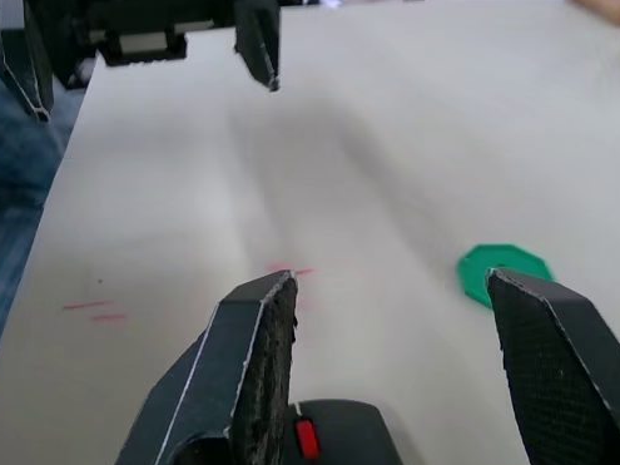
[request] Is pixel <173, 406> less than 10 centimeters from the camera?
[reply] Yes.
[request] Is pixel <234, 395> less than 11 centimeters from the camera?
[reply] Yes.
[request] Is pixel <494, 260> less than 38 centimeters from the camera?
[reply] Yes.
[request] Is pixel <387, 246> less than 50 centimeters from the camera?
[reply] Yes.
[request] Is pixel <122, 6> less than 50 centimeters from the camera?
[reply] Yes.
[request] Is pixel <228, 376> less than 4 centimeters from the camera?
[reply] No.
